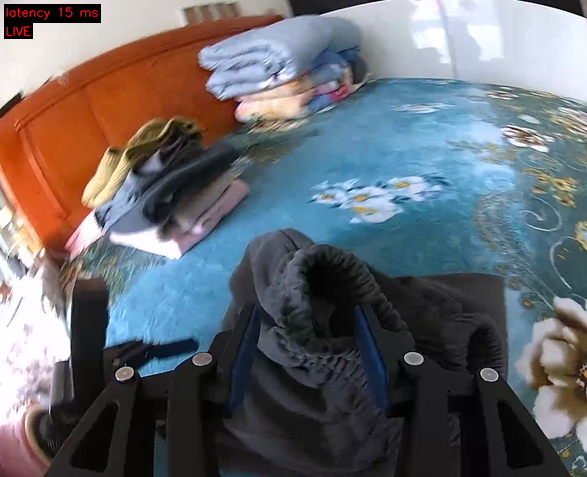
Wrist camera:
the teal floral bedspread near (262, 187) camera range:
56.4 centimetres.
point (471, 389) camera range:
5.7 centimetres.
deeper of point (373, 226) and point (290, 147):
Point (290, 147).
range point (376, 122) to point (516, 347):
69.6 centimetres.
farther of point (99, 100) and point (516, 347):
Point (99, 100).
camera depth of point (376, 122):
69.5 centimetres.
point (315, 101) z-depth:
96.9 centimetres.
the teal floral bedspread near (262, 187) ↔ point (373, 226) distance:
29.2 centimetres.
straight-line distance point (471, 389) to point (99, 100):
108.8 centimetres.
